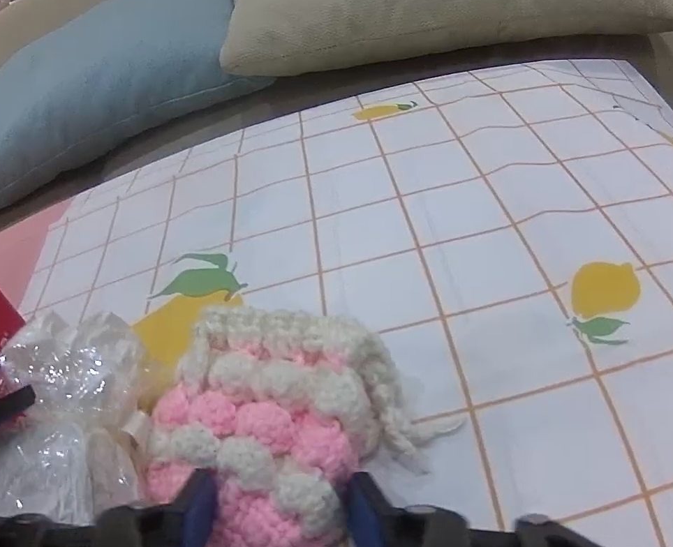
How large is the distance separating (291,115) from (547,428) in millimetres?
331

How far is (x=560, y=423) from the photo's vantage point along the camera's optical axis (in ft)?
0.52

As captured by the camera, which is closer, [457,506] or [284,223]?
[457,506]

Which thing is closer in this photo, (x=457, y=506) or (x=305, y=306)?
(x=457, y=506)

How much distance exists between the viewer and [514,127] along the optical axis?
315 millimetres

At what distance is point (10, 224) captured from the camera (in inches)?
19.34

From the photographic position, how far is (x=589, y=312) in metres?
0.19

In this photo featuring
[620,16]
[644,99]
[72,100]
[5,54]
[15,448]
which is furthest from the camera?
[5,54]

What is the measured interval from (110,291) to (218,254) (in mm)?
72

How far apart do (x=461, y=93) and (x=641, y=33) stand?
0.24 meters

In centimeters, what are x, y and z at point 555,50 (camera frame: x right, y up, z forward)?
(20.4, 21.3, 42.5)

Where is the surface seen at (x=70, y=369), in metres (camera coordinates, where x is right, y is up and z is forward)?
(-0.079, -0.027, 0.140)

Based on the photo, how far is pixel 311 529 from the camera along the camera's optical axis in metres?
0.12

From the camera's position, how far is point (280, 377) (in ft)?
0.43

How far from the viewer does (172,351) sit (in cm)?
23.6

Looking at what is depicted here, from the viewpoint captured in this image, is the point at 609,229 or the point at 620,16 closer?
the point at 609,229

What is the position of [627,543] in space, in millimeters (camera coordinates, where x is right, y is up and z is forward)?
(90, -75, 122)

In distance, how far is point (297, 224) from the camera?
11.41 inches

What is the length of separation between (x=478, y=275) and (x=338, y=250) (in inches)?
2.86

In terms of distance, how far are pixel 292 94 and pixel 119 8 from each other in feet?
1.08

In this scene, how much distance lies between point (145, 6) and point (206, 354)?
0.57m

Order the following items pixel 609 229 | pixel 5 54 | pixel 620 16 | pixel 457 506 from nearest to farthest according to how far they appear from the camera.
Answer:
pixel 457 506
pixel 609 229
pixel 620 16
pixel 5 54

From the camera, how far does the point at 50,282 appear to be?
32.6cm
